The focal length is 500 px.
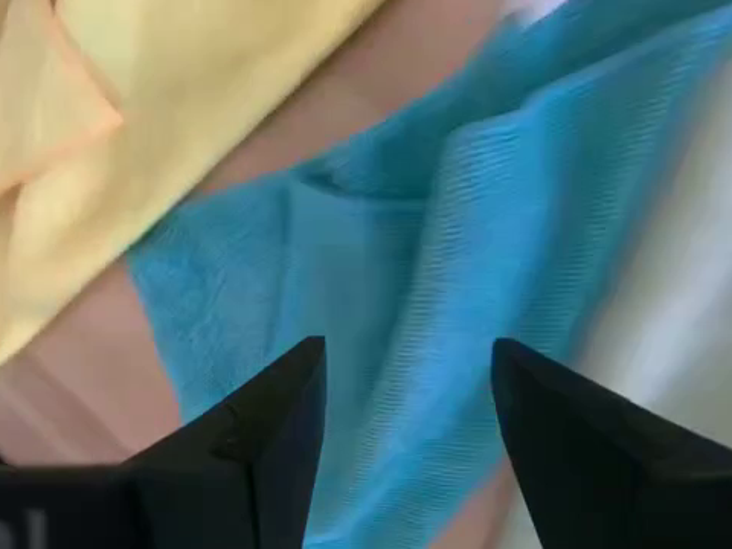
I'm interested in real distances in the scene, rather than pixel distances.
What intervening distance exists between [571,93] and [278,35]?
0.364 ft

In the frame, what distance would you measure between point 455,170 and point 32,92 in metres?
0.20

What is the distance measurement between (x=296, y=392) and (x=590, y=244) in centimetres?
12.3

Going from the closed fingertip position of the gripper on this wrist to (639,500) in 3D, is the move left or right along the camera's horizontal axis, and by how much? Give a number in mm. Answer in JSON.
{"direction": "right", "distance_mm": 20}

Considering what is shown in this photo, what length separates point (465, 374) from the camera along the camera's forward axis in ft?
0.60

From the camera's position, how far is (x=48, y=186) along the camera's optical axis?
23.2cm

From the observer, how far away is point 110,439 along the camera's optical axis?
0.934 feet

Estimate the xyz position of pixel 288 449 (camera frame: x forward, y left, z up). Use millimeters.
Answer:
(73, 11, -26)

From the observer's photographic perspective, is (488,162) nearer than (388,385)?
Yes

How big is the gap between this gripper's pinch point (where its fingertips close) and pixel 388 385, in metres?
0.08

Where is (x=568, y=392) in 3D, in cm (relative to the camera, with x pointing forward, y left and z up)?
(7.7, -3.2, -1.8)

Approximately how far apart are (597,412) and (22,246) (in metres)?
0.28

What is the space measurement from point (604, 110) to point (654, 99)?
0.01 metres

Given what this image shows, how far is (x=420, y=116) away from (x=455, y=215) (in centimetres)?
4.6

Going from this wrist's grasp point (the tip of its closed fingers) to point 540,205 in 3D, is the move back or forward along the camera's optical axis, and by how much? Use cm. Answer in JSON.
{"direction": "forward", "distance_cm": 5.0}

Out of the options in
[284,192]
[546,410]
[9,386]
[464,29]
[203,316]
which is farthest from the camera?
[9,386]

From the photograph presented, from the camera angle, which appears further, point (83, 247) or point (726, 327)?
point (83, 247)

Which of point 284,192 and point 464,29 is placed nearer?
point 464,29

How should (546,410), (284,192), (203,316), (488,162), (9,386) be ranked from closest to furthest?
1. (546,410)
2. (488,162)
3. (284,192)
4. (203,316)
5. (9,386)

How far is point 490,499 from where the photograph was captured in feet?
0.68

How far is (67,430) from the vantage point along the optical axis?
0.976 ft

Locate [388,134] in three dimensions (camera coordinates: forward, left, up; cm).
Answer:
(18.1, -0.8, 5.1)

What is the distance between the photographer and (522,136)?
14.5 cm

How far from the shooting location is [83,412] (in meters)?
0.29

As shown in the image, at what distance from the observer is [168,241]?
0.24m

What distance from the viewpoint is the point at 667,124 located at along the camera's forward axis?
14.3 cm

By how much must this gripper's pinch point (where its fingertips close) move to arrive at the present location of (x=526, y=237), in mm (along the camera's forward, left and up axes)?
(53, -41, 31)
